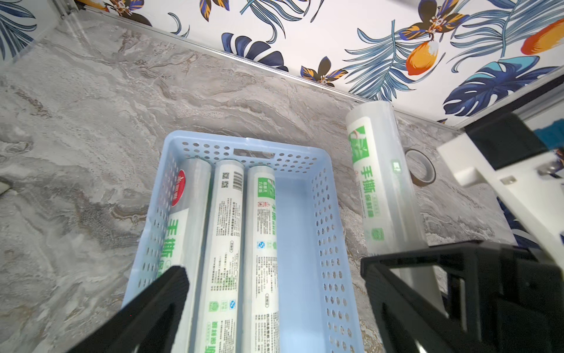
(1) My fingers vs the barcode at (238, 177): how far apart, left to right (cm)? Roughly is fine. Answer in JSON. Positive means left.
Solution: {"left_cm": 6}
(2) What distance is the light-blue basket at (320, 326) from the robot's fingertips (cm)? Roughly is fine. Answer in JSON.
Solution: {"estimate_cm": 27}
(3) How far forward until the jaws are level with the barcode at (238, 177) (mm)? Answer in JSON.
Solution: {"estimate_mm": 205}
